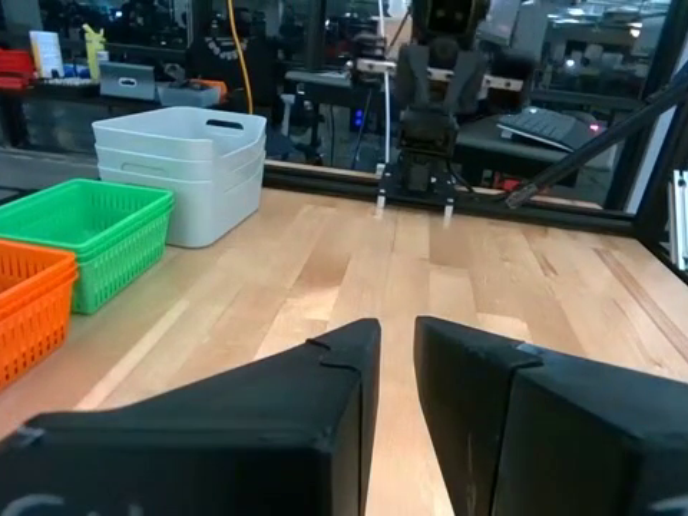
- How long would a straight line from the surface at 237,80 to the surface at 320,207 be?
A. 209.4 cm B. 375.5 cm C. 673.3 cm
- A.
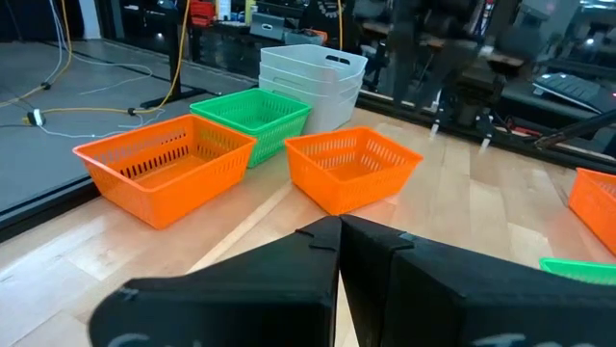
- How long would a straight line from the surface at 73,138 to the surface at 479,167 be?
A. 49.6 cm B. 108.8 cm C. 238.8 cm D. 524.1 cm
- C.
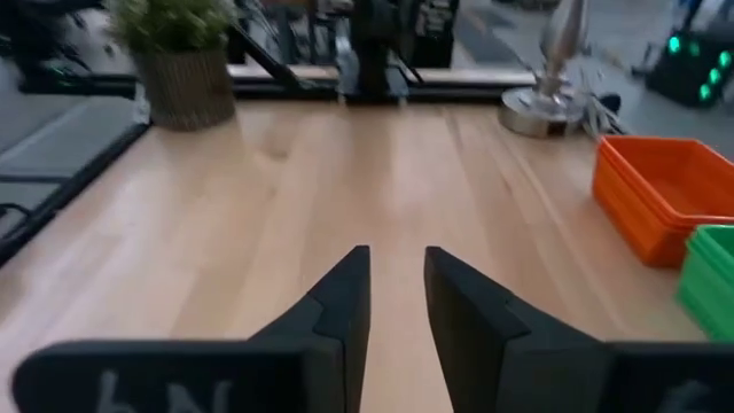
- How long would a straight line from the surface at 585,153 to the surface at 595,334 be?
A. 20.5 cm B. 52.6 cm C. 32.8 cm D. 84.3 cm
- C.
